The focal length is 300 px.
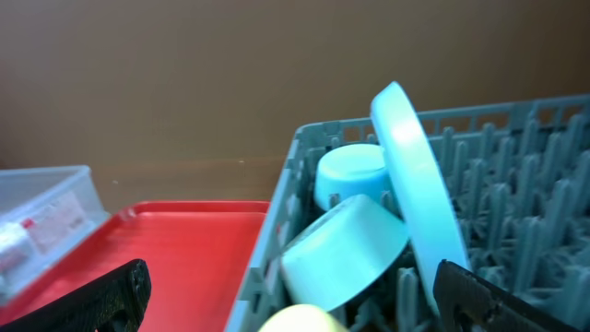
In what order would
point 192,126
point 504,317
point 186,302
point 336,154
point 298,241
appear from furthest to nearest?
point 192,126 > point 336,154 > point 186,302 > point 298,241 > point 504,317

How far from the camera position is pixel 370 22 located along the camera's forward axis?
514 mm

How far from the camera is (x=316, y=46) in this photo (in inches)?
21.57

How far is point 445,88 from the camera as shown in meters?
0.534

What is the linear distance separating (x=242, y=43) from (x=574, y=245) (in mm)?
554

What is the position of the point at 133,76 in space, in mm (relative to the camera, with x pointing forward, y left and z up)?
(642, 343, 192)

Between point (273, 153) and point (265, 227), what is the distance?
1.342 ft

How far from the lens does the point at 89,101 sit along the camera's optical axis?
69.1 cm

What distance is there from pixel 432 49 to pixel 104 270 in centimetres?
60.9

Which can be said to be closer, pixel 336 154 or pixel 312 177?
pixel 336 154

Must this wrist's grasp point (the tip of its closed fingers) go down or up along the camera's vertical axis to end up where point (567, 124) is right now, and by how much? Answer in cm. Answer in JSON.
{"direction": "up", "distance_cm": 9.2}

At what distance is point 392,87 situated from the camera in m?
0.193

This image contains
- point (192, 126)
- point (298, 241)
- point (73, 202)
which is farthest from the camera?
point (192, 126)

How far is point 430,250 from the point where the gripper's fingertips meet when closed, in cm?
9.4

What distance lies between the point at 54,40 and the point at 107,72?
126 mm

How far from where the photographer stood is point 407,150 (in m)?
0.160

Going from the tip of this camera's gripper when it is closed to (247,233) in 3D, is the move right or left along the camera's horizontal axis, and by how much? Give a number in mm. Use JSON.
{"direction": "left", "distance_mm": 62}

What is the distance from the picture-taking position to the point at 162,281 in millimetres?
359

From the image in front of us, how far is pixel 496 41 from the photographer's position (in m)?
0.486

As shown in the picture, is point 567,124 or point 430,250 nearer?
point 430,250

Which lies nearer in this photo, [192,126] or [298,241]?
[298,241]

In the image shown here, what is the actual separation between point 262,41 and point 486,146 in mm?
415

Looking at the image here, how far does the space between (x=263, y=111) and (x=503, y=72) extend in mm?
439

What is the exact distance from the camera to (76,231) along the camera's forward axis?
1.446ft

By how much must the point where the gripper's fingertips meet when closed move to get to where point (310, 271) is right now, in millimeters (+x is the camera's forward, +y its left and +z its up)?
(116, -13, -40)

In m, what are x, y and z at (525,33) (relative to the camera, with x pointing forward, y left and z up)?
(0.474, -0.374, 0.210)

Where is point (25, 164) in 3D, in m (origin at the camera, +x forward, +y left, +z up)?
(0.821, 0.740, 0.002)
